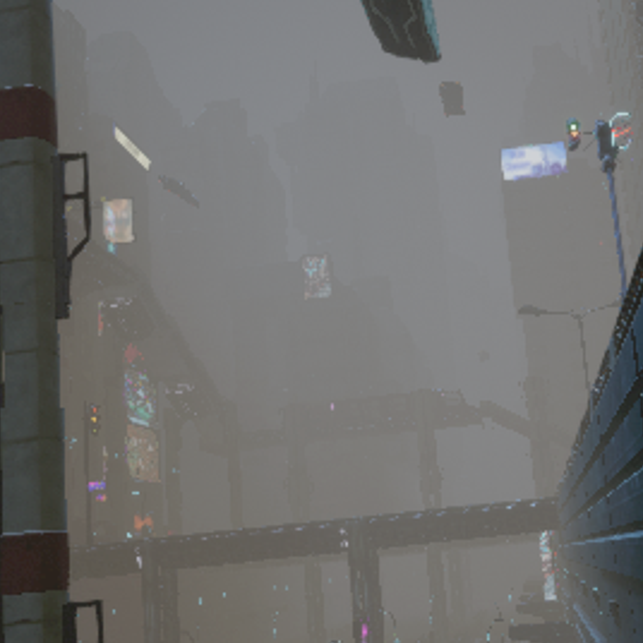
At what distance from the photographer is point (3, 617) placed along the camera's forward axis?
49.4 ft

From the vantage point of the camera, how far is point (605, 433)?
1435 centimetres

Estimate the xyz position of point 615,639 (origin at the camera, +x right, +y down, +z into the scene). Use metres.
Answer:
(7.59, 8.26, 17.95)

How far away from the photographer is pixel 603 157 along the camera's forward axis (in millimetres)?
21992

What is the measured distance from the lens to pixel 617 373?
11.7 m

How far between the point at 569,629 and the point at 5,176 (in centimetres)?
3389

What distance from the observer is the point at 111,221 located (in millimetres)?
82730

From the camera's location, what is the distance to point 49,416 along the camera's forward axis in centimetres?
1615

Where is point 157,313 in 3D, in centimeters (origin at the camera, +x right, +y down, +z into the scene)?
(-1578, -5, 8538)

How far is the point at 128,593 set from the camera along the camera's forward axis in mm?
72735

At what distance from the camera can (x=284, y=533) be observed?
48663 millimetres

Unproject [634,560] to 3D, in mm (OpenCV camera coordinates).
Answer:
(5148, 3923, 11530)
